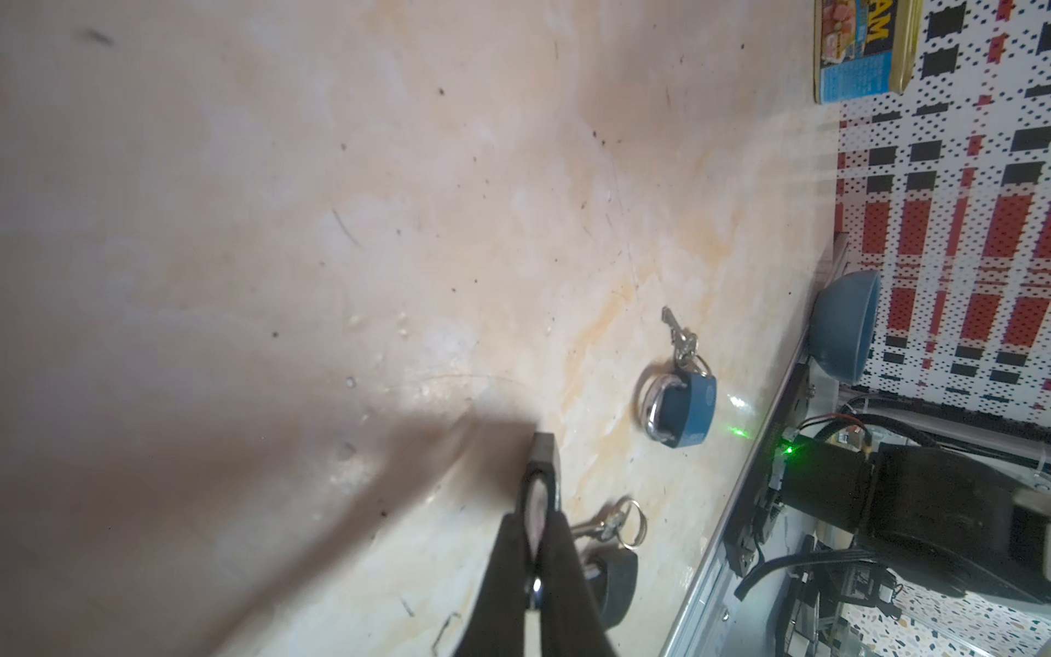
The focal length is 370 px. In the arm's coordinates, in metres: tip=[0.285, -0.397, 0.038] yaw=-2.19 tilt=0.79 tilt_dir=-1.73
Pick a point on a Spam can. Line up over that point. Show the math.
Spam can: at (866, 33)
Where the gripper would land: (469, 491)
Gap right in the picture ~ 0.302 m
Gap up in the picture ~ 0.214 m
Picture right, in the arm's axes = (cos(yaw), sin(yaw)) = (cos(-2.19), sin(-2.19)) = (-0.580, -0.814)
Picture up, in the arm's axes = (-sin(yaw), cos(yaw)) = (0.814, -0.580)
Move = gap right * picture right + gap up * picture up = 0.302 * (-0.580, -0.814) + 0.214 * (0.814, -0.580) = (-0.001, -0.370) m
Target = tip + move = (0.285, -0.397) + (-0.001, -0.370) = (0.284, -0.767) m
Length of the move = sqrt((-0.001)**2 + (-0.370)**2) = 0.370 m
Lined up already (within 0.02 m)? 0.370 >= 0.02, so no
